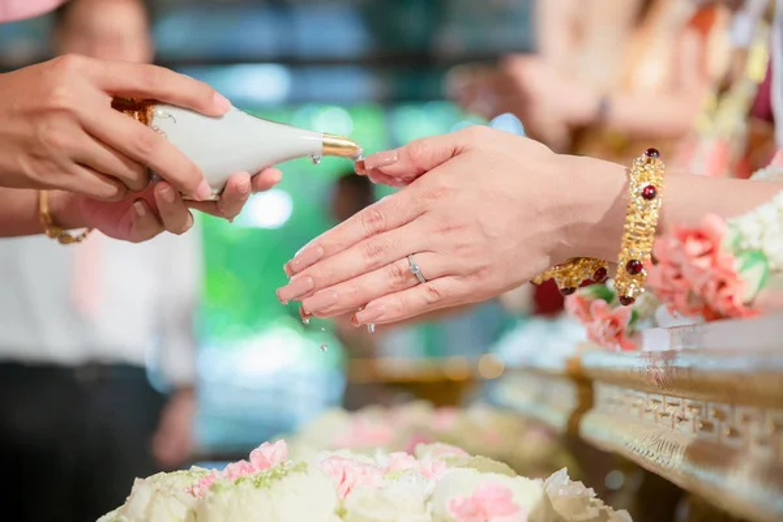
longest extent of the gold bangle located at <640, 225> (cm)	7.7
